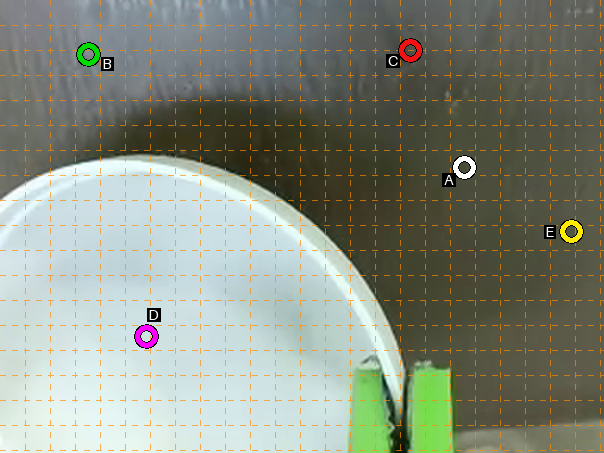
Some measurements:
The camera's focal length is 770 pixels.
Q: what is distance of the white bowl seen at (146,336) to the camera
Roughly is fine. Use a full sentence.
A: From the viewpoint of this photo, the white bowl seen at (146,336) is 176 mm away.
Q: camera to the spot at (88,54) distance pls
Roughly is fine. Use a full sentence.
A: The z-distance from the camera to the spot at (88,54) is 192 mm.
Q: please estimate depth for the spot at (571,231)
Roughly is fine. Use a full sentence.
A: From the viewpoint of this photo, the spot at (571,231) is 211 mm away.
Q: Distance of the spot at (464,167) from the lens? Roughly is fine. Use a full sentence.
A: In camera coordinates, the spot at (464,167) has a depth of 204 mm.
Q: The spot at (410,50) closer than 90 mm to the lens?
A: nope
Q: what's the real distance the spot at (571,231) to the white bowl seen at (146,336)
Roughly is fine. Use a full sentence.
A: The distance from the spot at (571,231) to the white bowl seen at (146,336) is 121 mm.
